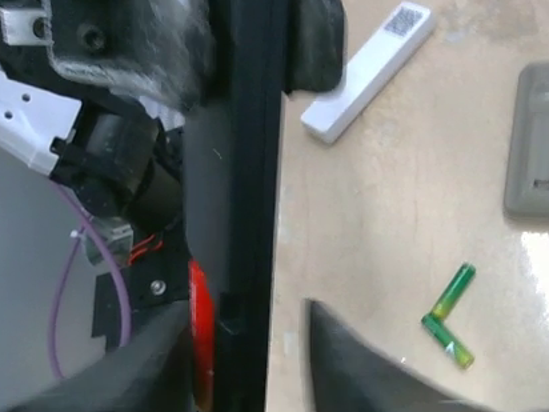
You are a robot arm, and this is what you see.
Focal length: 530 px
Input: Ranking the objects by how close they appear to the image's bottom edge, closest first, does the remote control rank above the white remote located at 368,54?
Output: Yes
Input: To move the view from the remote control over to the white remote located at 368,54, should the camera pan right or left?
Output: Right
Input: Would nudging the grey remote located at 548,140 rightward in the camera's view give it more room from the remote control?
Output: Yes
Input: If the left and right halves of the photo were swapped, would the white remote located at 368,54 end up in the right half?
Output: No
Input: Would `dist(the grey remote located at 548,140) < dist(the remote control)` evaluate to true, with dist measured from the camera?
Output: No
